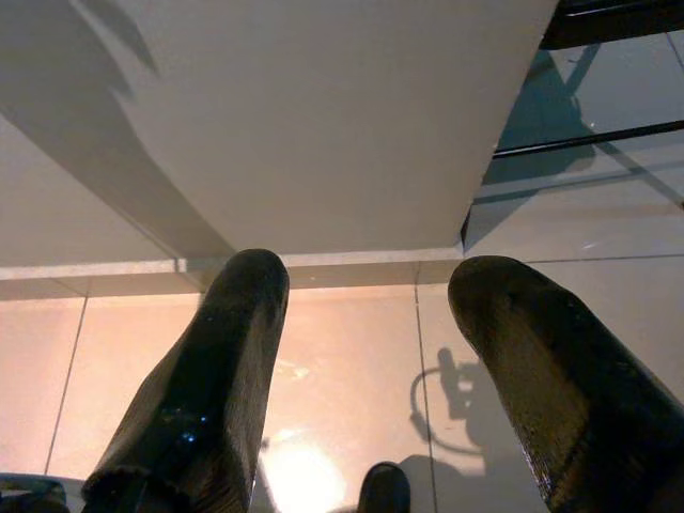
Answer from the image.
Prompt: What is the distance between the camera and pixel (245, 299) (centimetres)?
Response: Approximately 8 centimeters.

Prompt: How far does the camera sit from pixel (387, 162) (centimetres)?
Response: Approximately 42 centimeters.

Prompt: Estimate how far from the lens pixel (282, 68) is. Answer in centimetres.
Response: Approximately 31 centimeters.

